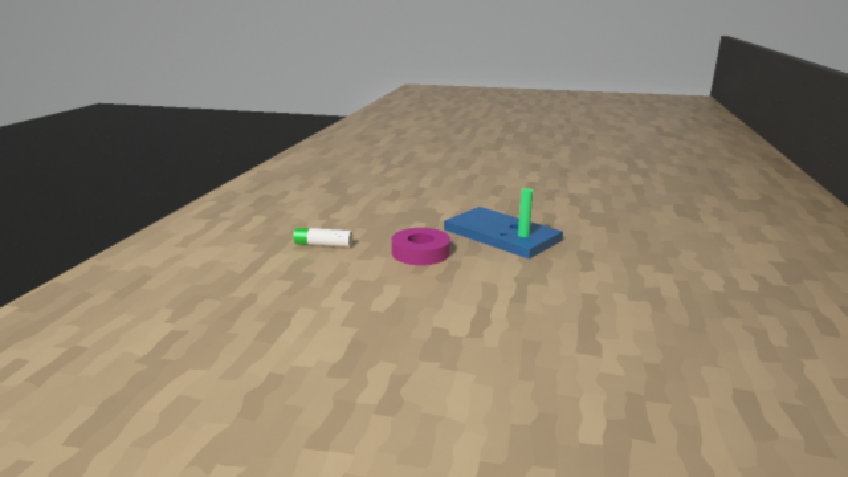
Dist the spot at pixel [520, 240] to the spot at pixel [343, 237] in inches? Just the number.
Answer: 8.4
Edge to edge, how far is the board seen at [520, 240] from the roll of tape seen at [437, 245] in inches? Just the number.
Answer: 1.5
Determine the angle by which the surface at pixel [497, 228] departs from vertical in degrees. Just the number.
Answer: 89
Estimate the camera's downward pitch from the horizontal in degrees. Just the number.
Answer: 23
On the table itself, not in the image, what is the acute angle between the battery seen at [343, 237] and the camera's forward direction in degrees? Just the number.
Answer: 81
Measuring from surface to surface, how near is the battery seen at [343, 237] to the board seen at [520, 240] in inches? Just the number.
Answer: 4.9
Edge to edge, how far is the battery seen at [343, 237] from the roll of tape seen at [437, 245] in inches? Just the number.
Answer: 2.1
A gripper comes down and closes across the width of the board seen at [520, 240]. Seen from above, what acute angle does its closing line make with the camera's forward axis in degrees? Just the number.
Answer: 43
